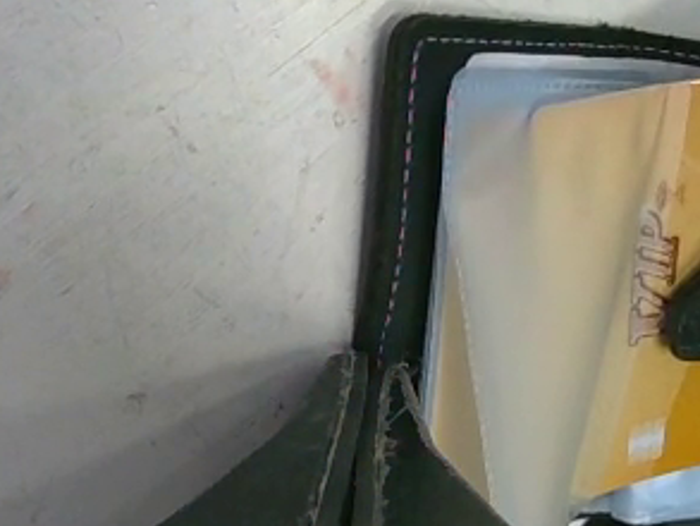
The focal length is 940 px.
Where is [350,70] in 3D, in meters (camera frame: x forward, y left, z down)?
(0.137, 0.000, -0.028)

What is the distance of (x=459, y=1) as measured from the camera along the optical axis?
0.147m

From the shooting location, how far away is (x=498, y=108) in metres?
0.146

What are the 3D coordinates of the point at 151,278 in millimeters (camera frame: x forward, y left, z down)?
(126, 26, 2)

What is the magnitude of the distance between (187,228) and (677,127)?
88 mm

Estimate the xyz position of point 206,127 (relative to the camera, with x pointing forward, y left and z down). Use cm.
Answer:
(12.5, 1.9, -1.8)

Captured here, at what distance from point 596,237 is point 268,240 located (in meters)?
0.062

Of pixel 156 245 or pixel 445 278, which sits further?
pixel 445 278

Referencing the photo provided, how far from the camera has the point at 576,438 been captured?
0.179 meters

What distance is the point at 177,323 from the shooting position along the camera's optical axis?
0.131 meters

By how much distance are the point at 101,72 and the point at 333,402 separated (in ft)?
0.164

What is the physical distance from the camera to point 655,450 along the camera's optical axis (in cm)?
18.7

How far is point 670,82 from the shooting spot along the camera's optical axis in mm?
159

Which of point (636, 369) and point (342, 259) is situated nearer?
point (342, 259)

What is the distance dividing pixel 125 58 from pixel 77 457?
0.053 meters

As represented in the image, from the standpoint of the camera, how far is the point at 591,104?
15.5 cm

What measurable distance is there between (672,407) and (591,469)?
2.1 centimetres

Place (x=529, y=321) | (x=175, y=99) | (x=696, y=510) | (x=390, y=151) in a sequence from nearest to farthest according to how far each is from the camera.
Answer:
(x=175, y=99) → (x=390, y=151) → (x=529, y=321) → (x=696, y=510)

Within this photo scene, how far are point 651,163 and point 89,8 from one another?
0.099 metres

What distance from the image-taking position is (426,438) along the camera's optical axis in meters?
0.108

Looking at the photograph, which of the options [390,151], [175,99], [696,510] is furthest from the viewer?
[696,510]

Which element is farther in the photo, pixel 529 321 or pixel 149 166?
pixel 529 321

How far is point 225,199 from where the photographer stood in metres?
0.130
